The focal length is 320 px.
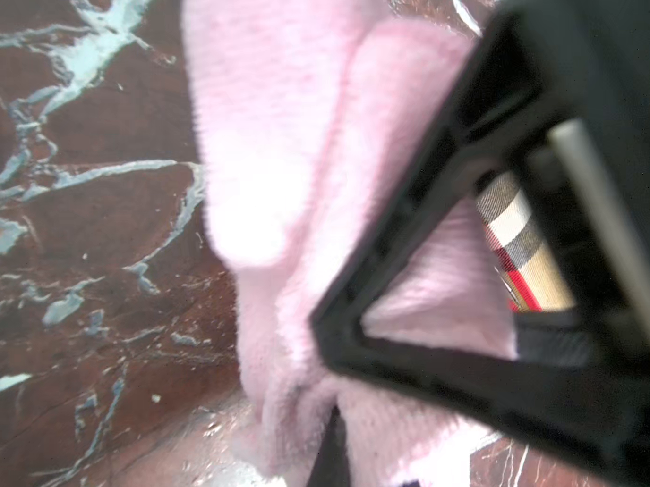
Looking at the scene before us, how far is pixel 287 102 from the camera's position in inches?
3.17

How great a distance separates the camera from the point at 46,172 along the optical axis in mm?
139

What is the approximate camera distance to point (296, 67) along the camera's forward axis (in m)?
0.078

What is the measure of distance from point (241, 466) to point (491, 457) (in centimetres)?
15.8

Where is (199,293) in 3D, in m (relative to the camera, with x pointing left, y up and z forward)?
(0.056, -0.021, 0.152)

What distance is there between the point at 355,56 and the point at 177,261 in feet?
0.381

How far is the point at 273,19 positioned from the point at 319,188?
39 mm

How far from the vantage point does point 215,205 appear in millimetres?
93

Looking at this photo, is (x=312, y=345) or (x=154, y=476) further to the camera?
(x=154, y=476)

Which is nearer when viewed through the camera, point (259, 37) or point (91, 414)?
point (259, 37)

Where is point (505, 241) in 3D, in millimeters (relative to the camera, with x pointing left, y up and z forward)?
(-109, 1, 180)

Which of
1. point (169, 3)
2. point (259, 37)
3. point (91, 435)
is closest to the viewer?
point (259, 37)

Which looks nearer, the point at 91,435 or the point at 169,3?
the point at 91,435

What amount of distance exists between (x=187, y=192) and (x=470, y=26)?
253 millimetres

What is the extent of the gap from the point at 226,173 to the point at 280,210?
17 millimetres

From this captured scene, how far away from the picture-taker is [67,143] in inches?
5.60

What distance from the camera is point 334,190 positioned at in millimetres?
79

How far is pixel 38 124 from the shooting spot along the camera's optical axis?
140 millimetres

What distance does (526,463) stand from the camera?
0.684ft

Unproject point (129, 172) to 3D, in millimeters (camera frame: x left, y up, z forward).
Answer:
(84, 30, 149)

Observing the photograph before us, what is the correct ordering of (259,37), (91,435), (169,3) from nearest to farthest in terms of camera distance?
(259,37) → (91,435) → (169,3)

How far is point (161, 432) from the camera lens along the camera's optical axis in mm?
141
